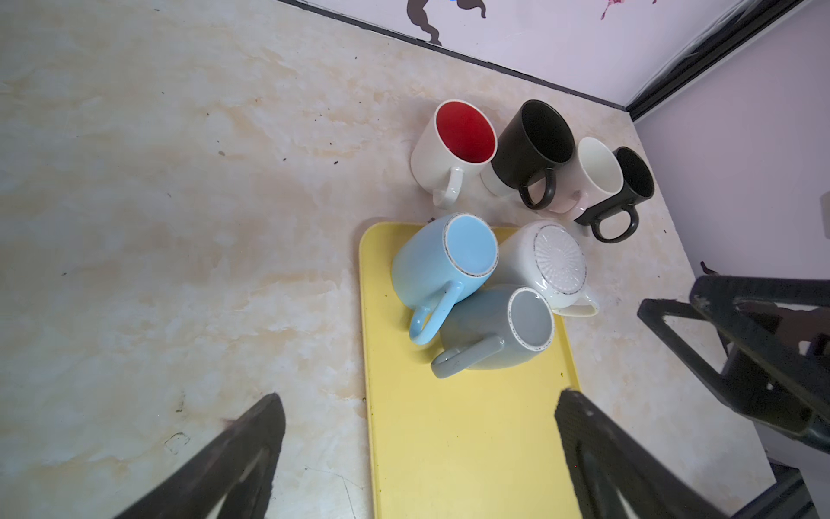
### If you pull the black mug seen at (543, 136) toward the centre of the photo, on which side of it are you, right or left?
left

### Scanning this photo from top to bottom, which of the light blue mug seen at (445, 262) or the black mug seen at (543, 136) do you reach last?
the light blue mug

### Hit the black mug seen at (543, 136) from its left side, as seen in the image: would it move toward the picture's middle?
no

